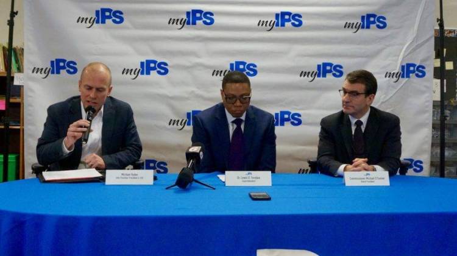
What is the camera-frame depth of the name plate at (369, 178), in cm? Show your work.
Edge pixels: (343, 178), (389, 178)
Actual span across the line of sight ~ 24.6 cm
Span in pixels = 389 - 343 = 46 px
Focal length ~ 390 px
Distance = focal length * actual span / span in pixels = 390 * 24.6 / 46 = 208.6 cm
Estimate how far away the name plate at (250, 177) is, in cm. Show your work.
Edge pixels: (224, 178), (271, 178)
Actual span across the line of sight ~ 24.7 cm
Span in pixels = 271 - 224 = 47 px
Distance = focal length * actual span / span in pixels = 390 * 24.7 / 47 = 205.0 cm
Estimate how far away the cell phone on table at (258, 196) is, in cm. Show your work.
Edge pixels: (249, 196), (270, 196)
Actual span across the line of sight ~ 9.6 cm
Span in pixels = 270 - 249 = 21 px
Distance = focal length * actual span / span in pixels = 390 * 9.6 / 21 = 178.3 cm
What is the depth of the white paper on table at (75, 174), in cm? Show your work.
Edge pixels: (42, 177), (101, 173)
Actual span across the line of sight ~ 32.6 cm
Span in pixels = sqrt((101 - 42)**2 + (177 - 173)**2) = 59 px
Distance = focal length * actual span / span in pixels = 390 * 32.6 / 59 = 215.5 cm
